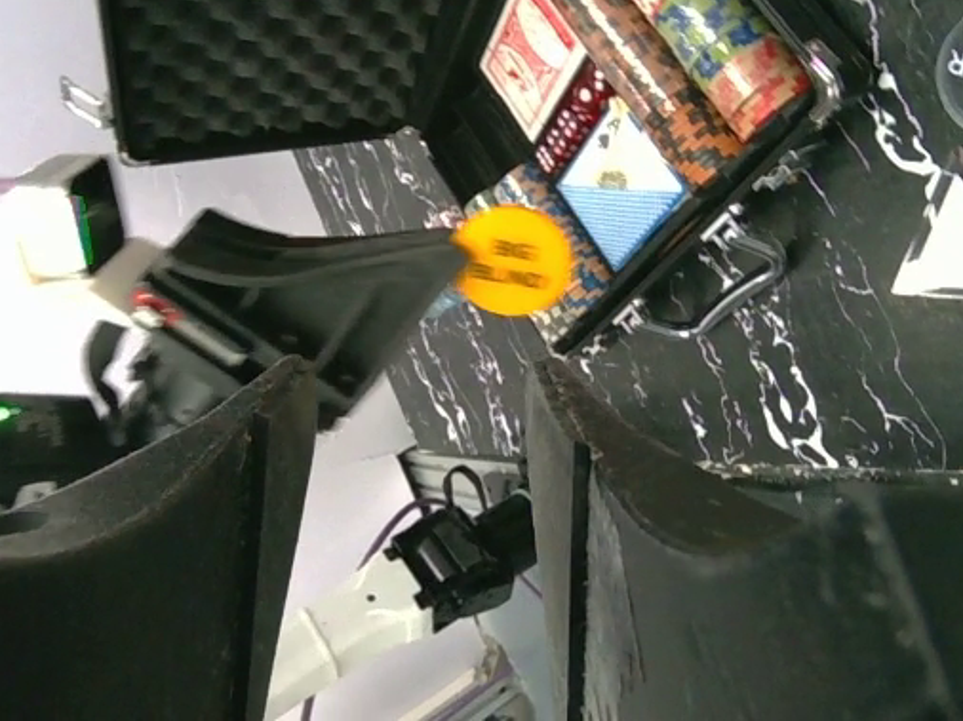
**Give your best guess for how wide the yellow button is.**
4.1 cm wide.

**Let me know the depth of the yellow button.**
I'd estimate 32.9 cm.

